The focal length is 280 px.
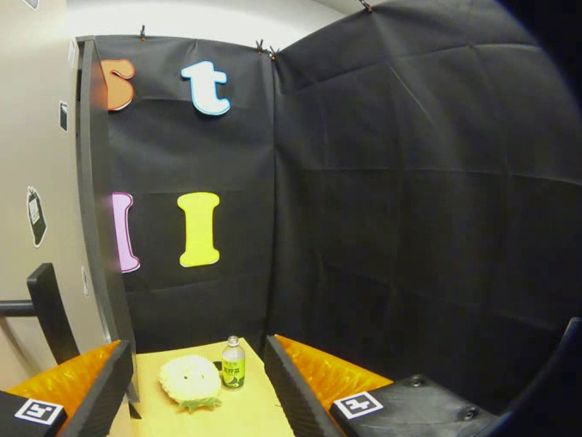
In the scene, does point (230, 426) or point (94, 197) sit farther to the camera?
point (230, 426)

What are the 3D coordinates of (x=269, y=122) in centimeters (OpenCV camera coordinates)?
(-7.3, -48.8, 119.9)

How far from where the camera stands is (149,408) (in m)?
0.50

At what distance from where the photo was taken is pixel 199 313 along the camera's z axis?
108.6 centimetres

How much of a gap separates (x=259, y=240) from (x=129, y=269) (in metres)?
0.56

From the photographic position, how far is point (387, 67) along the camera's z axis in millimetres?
725

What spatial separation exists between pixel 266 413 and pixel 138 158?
1.01m

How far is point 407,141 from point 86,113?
77.6 centimetres

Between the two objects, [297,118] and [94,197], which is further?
[297,118]

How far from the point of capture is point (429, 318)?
0.70 m

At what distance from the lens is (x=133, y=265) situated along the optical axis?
0.91 meters

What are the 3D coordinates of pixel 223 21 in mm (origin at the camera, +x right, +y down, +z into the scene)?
(-223, -1125, 1050)

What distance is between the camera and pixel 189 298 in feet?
3.46

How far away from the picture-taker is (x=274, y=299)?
4.140 feet

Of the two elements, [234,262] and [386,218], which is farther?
[234,262]

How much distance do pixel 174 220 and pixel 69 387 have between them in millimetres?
987

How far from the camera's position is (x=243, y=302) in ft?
3.96
